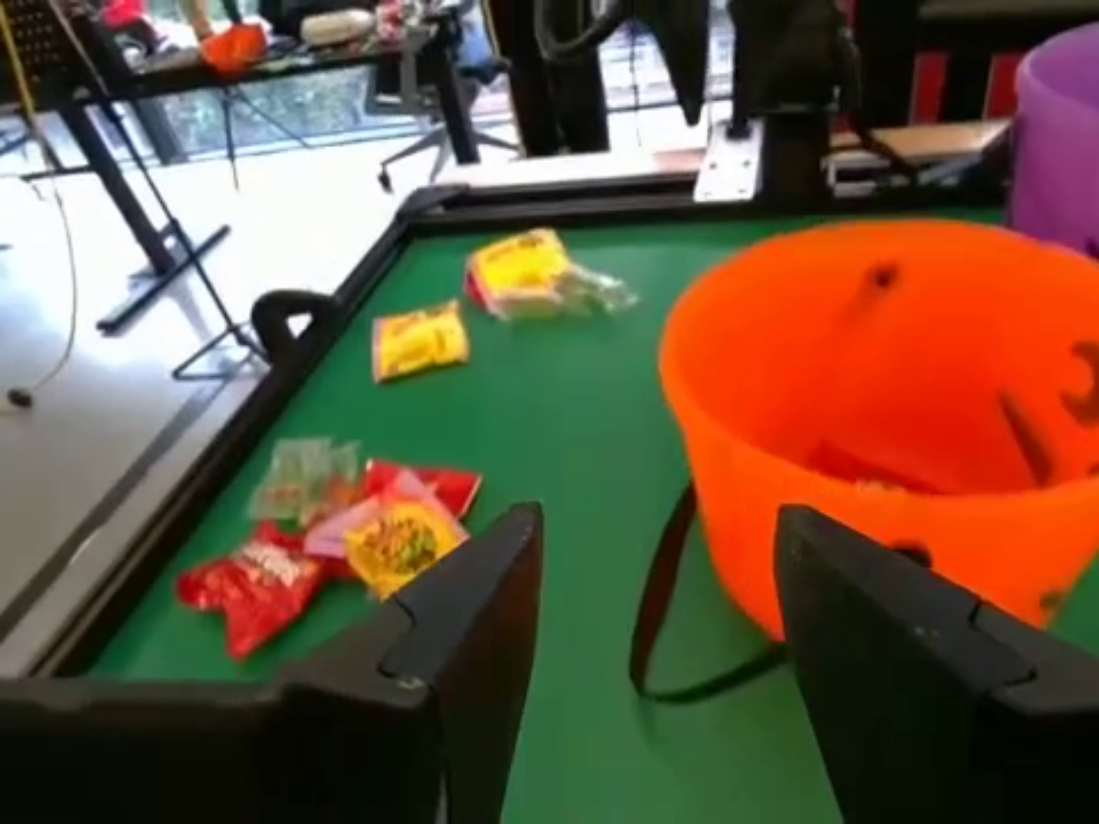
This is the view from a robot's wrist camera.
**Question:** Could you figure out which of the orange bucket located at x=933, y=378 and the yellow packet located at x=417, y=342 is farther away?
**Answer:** The yellow packet.

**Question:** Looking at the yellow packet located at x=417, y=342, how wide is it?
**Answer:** 7.1 centimetres.

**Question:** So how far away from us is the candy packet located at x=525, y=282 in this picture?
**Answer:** 59.2 centimetres.

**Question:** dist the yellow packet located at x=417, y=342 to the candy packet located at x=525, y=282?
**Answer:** 9.9 centimetres.

